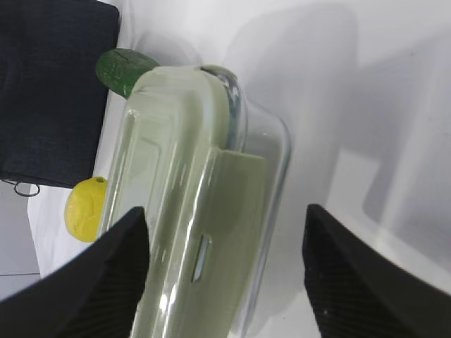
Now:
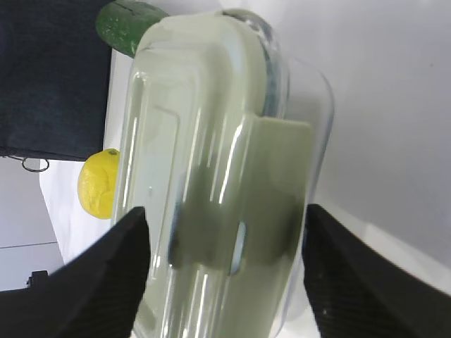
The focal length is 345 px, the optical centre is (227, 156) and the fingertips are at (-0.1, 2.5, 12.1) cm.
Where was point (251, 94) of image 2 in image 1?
[216, 131]
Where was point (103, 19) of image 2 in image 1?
[102, 64]
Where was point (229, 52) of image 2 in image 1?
[201, 98]
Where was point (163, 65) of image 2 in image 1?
[151, 105]
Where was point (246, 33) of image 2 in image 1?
[215, 85]
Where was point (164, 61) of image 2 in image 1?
[152, 102]
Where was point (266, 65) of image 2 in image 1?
[230, 109]
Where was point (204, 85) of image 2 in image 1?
[181, 123]
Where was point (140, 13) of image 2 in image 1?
[134, 61]
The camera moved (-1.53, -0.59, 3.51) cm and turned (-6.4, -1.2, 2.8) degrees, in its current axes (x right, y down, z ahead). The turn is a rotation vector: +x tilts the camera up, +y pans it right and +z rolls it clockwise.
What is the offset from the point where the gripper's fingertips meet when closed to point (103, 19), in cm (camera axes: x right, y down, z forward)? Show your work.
Same point in image 1: (102, 64)
Lens distortion: small, but the point shifts too little to triangulate reliably
Estimated depth ≈ 28.4 cm
Right of the camera = (x - centre x) * depth / focal length = (103 - 227) * 28.4 / 345 = -10.2 cm
Down from the camera = (y - centre y) * depth / focal length = (19 - 156) * 28.4 / 345 = -11.3 cm
From the fingertips = (right, down, depth) - fingertips = (-10.2, -11.3, 28.4) - (-0.1, 2.5, 12.1) = (-10.1, -13.8, 16.3) cm
Between the fingers? no
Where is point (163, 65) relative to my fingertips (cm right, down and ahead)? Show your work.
Same point in image 1: (151, 105)
Lens distortion: small
Corrected for the turn = (151, 105) rotated by (6.4, 1.2, -2.8) degrees = (154, 69)
Shift in x = 154 - 163 = -9 px, too small to triangulate
Estimated depth ≈ 13.4 cm
Right of the camera = (x - centre x) * depth / focal length = (163 - 227) * 13.4 / 345 = -2.5 cm
Down from the camera = (y - centre y) * depth / focal length = (65 - 156) * 13.4 / 345 = -3.5 cm
From the fingertips = (right, down, depth) - fingertips = (-2.5, -3.5, 13.4) - (-0.1, 2.5, 12.1) = (-2.4, -6.0, 1.3) cm
Between the fingers? no
